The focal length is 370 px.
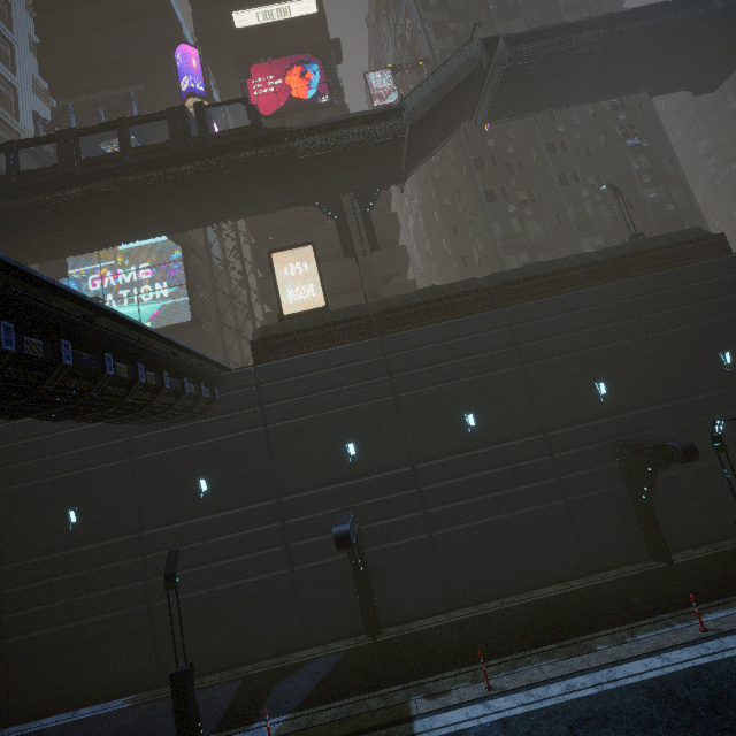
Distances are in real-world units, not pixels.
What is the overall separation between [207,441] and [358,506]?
724 cm

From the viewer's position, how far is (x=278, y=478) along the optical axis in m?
16.2

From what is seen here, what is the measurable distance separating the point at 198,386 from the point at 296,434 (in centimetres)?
449

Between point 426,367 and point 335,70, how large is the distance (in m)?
29.0

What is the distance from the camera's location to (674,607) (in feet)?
39.3

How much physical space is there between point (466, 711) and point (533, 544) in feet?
24.3

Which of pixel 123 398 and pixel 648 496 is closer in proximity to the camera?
pixel 123 398

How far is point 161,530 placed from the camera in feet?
51.2

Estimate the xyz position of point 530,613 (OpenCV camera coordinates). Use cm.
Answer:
(600, 905, 1357)

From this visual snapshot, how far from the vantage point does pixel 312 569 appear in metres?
15.3

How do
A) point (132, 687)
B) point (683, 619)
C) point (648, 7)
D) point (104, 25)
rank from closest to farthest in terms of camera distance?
point (683, 619)
point (132, 687)
point (648, 7)
point (104, 25)

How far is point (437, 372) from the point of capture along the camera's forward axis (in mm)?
16734

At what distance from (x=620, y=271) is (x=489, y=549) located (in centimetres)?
1452

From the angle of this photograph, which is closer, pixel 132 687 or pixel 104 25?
pixel 132 687

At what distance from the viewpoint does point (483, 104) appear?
24.2 metres

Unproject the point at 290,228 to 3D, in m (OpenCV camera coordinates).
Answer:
(-6.45, -11.62, 30.59)

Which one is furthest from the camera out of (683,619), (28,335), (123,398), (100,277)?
(100,277)

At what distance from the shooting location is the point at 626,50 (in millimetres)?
22031

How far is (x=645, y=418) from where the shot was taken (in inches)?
642

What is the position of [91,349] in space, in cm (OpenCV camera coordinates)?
(-690, -47, 919)

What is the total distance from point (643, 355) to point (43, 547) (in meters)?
27.9

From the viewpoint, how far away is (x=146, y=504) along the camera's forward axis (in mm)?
16000

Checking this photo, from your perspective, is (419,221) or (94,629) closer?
(94,629)
